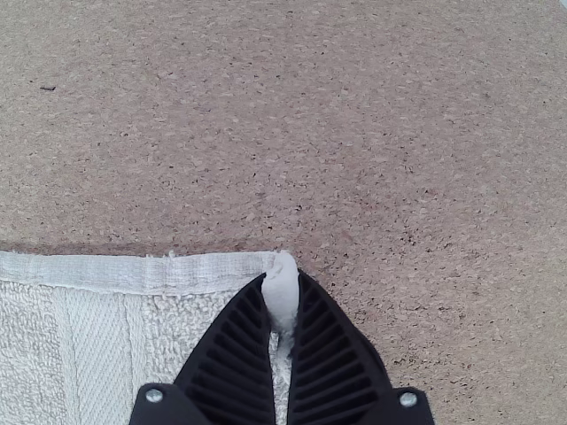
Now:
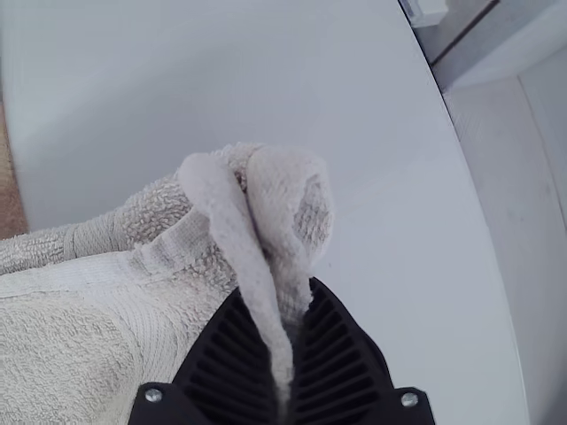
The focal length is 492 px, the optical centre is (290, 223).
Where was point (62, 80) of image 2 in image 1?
out of view
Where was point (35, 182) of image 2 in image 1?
out of view
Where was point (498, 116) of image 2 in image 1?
out of view
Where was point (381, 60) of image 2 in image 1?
out of view
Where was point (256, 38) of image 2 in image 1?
out of view
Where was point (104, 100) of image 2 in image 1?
out of view
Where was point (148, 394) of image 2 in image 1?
on the gripper
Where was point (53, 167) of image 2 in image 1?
out of view
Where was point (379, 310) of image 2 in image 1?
out of view
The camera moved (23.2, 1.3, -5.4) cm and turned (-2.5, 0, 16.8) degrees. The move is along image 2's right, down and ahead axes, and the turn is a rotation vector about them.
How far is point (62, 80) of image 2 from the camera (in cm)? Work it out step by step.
In image 1: out of view, so can't triangulate
Depth ≈ 18.6 cm
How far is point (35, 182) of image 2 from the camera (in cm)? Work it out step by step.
In image 1: out of view, so can't triangulate
Depth ≈ 18.5 cm
